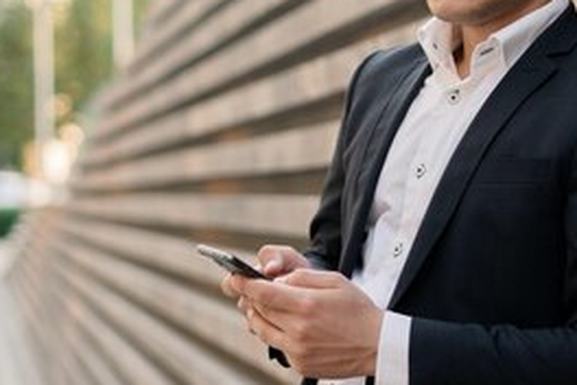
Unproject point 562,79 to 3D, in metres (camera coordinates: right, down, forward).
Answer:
(0.37, -0.15, 2.12)

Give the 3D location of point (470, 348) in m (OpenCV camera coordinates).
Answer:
(0.23, 0.20, 2.00)

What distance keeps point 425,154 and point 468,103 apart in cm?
10

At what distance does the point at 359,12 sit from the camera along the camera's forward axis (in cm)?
432

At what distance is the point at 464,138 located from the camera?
213 cm

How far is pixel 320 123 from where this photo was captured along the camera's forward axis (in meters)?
4.94

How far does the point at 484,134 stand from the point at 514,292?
0.21 meters

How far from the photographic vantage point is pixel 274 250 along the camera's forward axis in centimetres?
225

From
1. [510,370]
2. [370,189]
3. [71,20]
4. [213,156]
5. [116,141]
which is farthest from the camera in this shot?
[71,20]

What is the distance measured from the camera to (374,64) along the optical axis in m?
2.66

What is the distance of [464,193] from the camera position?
209 cm

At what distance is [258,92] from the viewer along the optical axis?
18.7 ft

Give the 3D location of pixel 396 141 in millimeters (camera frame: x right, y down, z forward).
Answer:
(163, -78, 2394)

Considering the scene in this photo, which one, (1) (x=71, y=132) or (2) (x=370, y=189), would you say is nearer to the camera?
(2) (x=370, y=189)

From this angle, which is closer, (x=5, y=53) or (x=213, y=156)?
(x=213, y=156)

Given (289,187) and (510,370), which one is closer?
(510,370)

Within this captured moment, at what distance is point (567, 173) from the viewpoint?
2.02 meters

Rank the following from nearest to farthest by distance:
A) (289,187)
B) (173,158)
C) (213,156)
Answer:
(289,187) → (213,156) → (173,158)

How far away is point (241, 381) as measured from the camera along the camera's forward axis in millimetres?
5213

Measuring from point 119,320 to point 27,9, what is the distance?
4313 centimetres

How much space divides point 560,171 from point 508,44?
27 centimetres

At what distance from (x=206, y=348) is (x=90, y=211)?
6267 millimetres

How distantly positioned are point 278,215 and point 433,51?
257 cm
